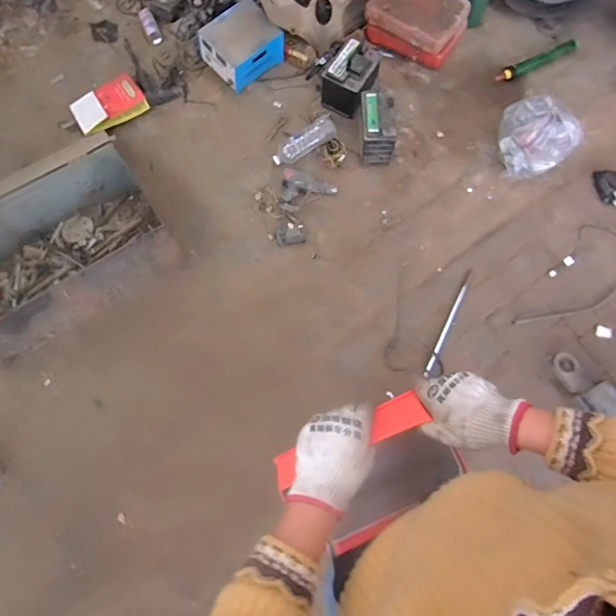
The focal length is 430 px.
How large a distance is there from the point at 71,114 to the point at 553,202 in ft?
6.498

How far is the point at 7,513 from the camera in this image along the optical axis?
1.374 metres

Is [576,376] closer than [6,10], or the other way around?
[576,376]

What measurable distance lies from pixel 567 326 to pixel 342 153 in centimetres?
107.1

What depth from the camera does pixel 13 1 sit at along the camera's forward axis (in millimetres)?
1864

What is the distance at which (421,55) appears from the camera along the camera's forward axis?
1.763 meters

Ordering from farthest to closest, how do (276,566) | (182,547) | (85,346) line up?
1. (85,346)
2. (182,547)
3. (276,566)

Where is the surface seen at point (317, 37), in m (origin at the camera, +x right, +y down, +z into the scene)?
(0.039, -1.148, 1.755)

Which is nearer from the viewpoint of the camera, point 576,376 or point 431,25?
point 576,376

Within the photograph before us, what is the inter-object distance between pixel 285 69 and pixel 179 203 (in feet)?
2.429

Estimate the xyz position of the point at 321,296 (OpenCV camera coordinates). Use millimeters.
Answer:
(49, -49, 1638)

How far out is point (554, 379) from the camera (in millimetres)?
1523

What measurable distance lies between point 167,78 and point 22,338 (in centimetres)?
118.0

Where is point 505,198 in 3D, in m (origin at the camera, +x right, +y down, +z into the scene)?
(0.773, -0.434, 1.671)

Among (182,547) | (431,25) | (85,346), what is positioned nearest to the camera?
(182,547)

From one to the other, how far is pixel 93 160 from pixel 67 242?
0.320m

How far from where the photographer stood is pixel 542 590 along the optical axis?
26.5 cm

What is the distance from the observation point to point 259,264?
64.36 inches

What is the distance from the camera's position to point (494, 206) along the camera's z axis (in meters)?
1.673

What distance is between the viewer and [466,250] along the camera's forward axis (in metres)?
1.640

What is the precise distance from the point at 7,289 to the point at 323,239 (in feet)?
3.909

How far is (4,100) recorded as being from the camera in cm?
177.9

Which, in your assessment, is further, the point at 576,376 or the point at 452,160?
the point at 452,160
